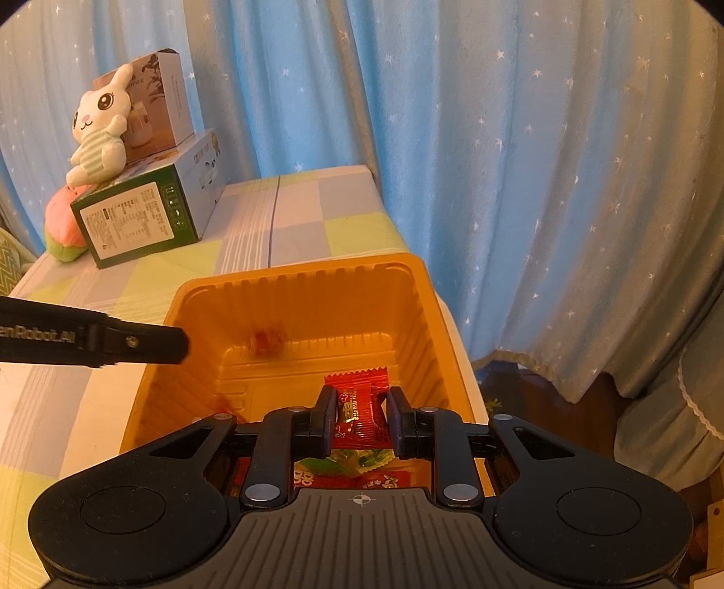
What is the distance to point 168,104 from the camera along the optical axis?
0.42 meters

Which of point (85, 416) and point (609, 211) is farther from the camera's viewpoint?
point (609, 211)

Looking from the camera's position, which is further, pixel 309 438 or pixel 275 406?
pixel 275 406

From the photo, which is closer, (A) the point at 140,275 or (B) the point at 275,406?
(B) the point at 275,406

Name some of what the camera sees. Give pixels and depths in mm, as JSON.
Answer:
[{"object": "red snack packet", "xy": [362, 408], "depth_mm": 137}]

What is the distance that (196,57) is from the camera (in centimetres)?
46.6

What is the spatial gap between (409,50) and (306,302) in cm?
55.7

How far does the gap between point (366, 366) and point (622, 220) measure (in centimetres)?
77.7

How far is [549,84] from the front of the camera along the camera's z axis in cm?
49.0

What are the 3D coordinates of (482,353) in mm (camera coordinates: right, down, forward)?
(410, 136, 1099)

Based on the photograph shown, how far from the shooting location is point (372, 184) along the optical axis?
0.56 m

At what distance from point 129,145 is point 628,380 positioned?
158.4 cm

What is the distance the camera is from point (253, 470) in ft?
0.21

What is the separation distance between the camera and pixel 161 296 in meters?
0.38

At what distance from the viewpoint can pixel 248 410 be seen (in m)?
0.26

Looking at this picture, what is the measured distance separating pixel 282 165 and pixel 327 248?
43.7 cm

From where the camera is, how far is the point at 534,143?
23.10 inches

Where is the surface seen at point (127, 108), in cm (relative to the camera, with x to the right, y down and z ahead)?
(-36.0, -31.6, 35.7)
